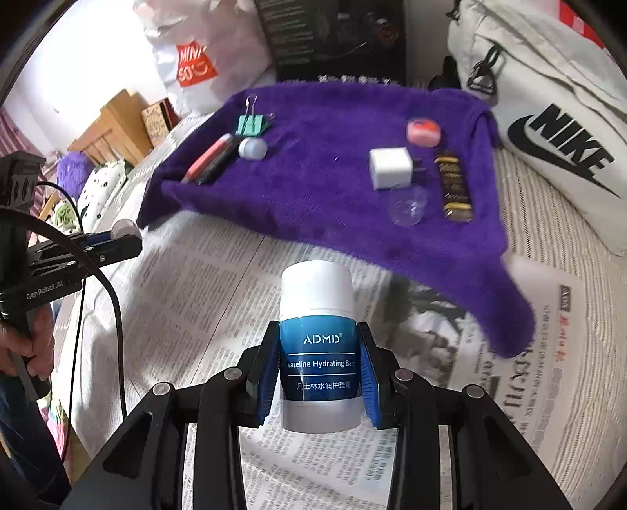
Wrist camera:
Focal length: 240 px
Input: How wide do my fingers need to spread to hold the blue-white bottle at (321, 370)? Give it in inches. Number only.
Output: 1.3
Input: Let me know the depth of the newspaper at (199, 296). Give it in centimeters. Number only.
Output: 17.6
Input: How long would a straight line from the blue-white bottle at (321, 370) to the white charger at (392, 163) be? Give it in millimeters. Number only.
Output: 147
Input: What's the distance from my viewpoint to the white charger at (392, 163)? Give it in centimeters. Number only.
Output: 16.1
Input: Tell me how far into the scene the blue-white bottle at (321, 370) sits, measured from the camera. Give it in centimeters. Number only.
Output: 9.0
